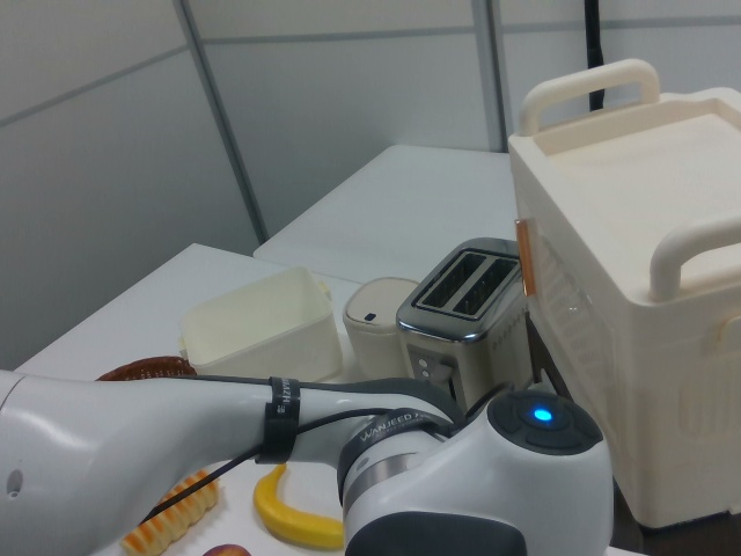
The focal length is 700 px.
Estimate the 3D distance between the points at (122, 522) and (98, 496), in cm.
3.1
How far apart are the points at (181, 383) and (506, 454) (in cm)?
22.6
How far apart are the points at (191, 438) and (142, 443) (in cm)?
5.1
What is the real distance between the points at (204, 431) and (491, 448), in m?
0.20
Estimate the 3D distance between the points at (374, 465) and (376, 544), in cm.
5.8
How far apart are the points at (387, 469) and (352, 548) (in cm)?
5.3
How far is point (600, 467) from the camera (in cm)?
42.4
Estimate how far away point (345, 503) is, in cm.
47.7
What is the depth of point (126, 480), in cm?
41.4
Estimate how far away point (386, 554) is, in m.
0.42
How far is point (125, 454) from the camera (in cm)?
41.4
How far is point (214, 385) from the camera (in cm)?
50.5
